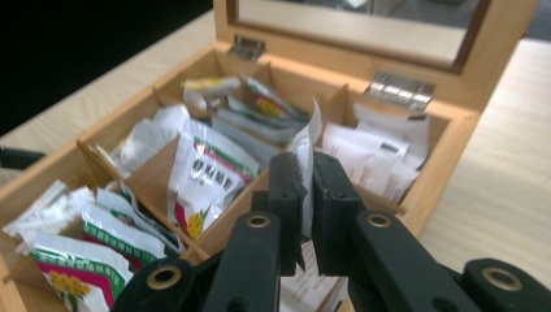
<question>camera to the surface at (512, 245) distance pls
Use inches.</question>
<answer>~7.1 inches</answer>
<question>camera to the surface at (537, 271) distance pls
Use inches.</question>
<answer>~6.7 inches</answer>
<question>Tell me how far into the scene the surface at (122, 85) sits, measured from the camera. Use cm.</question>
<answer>~39.4 centimetres</answer>
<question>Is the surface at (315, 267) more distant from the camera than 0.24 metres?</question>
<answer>no</answer>
